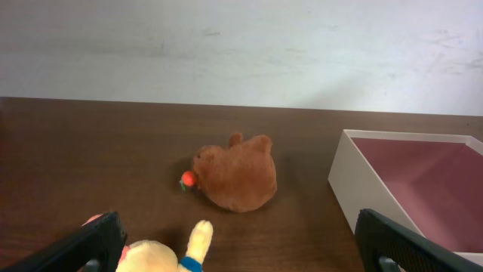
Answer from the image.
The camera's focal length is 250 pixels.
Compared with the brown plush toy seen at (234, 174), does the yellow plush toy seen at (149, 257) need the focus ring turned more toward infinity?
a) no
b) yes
a)
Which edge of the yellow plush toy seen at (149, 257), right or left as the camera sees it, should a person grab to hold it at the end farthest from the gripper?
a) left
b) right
a)
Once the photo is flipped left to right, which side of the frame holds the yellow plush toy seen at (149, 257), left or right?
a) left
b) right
b)
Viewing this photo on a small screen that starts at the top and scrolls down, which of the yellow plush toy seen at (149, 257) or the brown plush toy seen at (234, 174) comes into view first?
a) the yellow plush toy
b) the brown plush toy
b)
